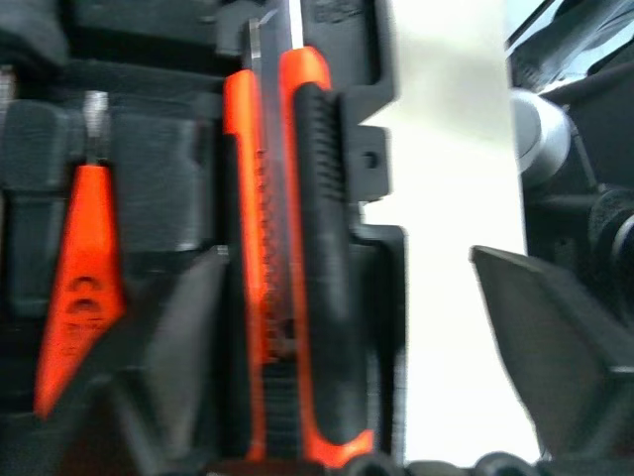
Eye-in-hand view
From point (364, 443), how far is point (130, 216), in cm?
8 centimeters.
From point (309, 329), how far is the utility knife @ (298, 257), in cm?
2 centimeters.
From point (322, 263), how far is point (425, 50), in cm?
16 centimeters.
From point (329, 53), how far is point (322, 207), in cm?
6 centimeters.
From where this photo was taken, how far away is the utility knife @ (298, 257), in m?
0.11 meters.
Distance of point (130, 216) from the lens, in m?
0.10 meters.
